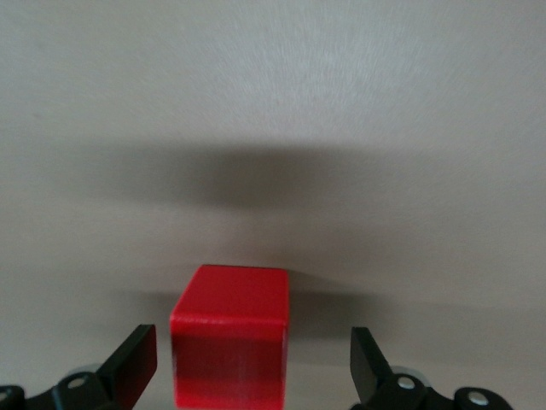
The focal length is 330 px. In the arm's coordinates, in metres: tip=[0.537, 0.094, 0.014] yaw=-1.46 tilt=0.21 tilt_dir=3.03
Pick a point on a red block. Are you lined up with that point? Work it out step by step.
Red block: at (230, 335)
Going straight down, the gripper lands at: (254, 333)
Offset right in the picture ≈ -0.006 m
Offset up in the picture ≈ 0.021 m
Picture right, in the arm's axes = (cos(yaw), sin(yaw)) = (cos(-1.46), sin(-1.46)) = (0.111, -0.994)
Picture up, in the arm's axes = (-sin(yaw), cos(yaw)) = (0.994, 0.111)
Move = offset right × picture right + offset up × picture up = -0.006 × (0.111, -0.994) + 0.021 × (0.994, 0.111) = (0.020, 0.008) m
New position = tip + move = (0.537, 0.094) + (0.020, 0.008) = (0.557, 0.102) m
Distance to move = √(0.020² + 0.008²) = 0.022 m
Lined up (within 0.02 m)? 0.022 ≥ 0.02, so no
